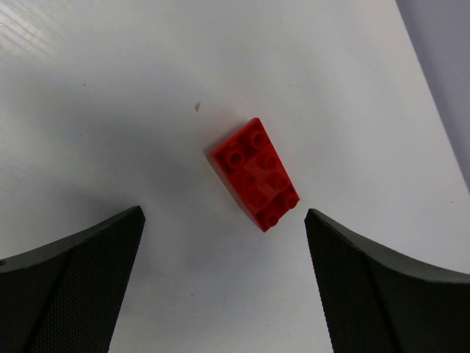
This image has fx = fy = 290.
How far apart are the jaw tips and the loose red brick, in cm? 2.7 cm
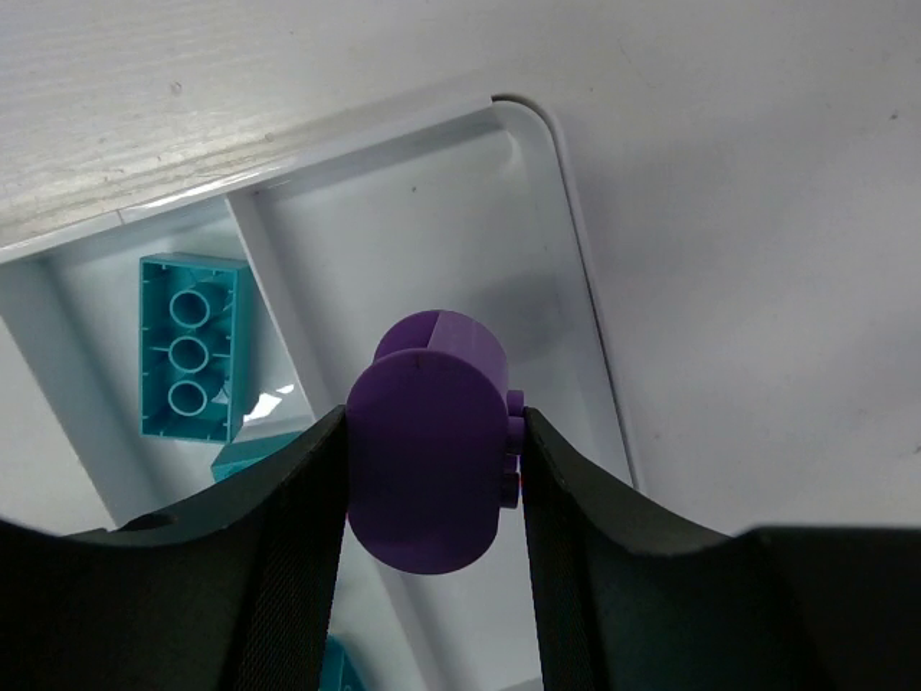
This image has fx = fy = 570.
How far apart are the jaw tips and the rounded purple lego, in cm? 2.5 cm
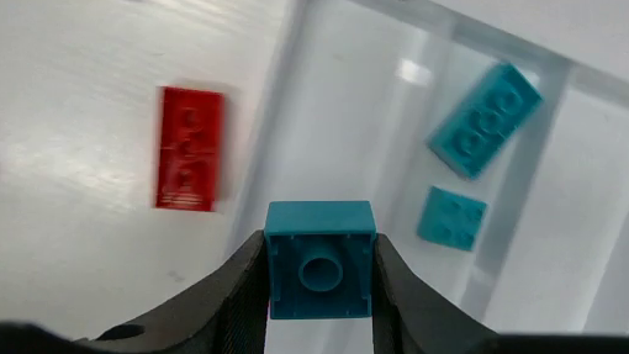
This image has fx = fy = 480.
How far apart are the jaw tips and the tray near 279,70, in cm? 14.8 cm
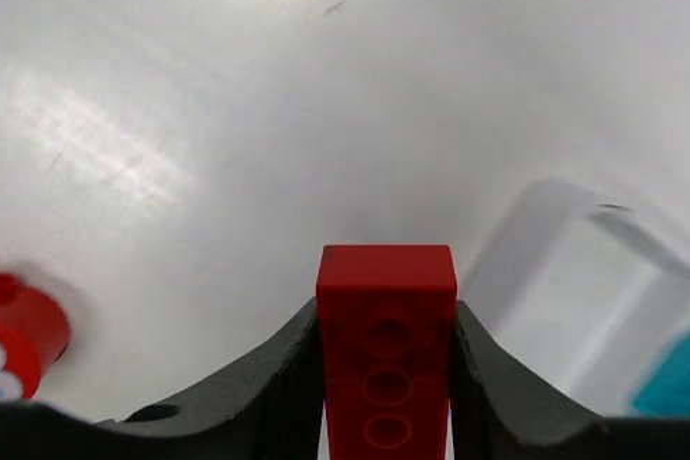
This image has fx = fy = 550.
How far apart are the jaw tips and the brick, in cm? 1.9 cm
